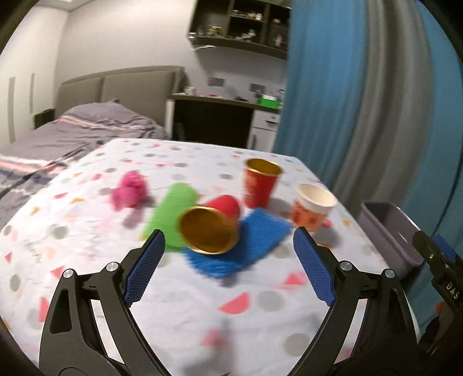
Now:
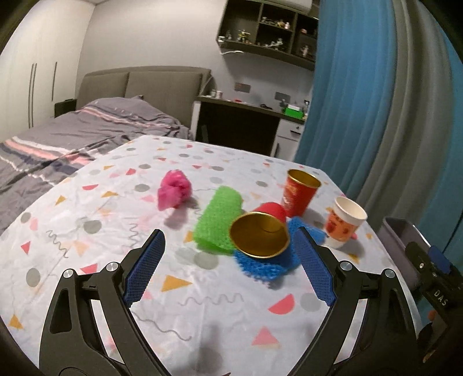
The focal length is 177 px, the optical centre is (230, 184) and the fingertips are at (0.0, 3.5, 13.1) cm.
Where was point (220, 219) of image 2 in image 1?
[171, 216]
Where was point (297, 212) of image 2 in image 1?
[259, 203]
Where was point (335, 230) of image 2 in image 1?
[301, 220]
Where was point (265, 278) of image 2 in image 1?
[217, 276]
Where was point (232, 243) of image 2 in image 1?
[183, 240]
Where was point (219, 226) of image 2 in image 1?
[169, 223]
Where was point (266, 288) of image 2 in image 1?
[219, 285]
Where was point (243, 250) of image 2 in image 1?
[192, 246]
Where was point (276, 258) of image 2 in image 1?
[228, 254]
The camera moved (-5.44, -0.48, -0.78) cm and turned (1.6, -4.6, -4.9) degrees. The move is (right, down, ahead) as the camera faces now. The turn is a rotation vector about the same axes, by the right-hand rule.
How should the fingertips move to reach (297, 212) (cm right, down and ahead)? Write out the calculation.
Same point in image 1: (259, 203)
Lens distortion: too large to triangulate
Depth by eye ~ 32.7 cm
Right of the camera ~ 13.1 cm
Down from the camera ~ 5.4 cm
Offset = (right, down, depth) - fingertips = (13.1, 5.4, 32.7) - (0.0, 3.5, 13.1) = (13.1, 1.9, 19.6) cm
If I closed now, would that point be between the fingertips? no
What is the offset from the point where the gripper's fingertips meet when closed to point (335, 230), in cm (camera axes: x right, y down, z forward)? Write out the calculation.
Same point in image 1: (301, 220)
Lens distortion: too large to triangulate
Depth by eye ~ 25.7 cm
Right of the camera ~ 18.0 cm
Down from the camera ~ 7.9 cm
Offset = (right, down, depth) - fingertips = (18.0, 7.9, 25.7) - (0.0, 3.5, 13.1) = (18.0, 4.4, 12.6) cm
If I closed now, would that point be between the fingertips? no
